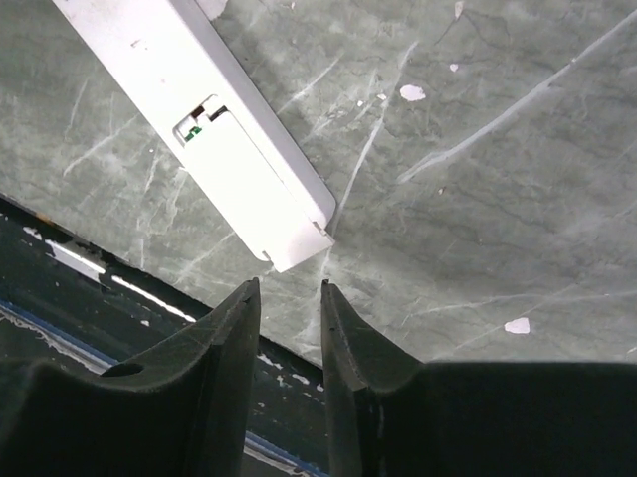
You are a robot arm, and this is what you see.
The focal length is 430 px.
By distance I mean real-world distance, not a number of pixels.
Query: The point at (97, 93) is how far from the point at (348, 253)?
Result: 12.5 centimeters
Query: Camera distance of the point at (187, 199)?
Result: 19.0 centimeters
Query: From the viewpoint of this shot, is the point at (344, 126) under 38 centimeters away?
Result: yes
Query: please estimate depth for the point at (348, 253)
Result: 18.5 centimeters
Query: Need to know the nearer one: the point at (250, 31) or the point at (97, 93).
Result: the point at (250, 31)
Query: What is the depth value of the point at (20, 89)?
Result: 18.3 centimeters
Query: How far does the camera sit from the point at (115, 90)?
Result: 17.4 centimeters
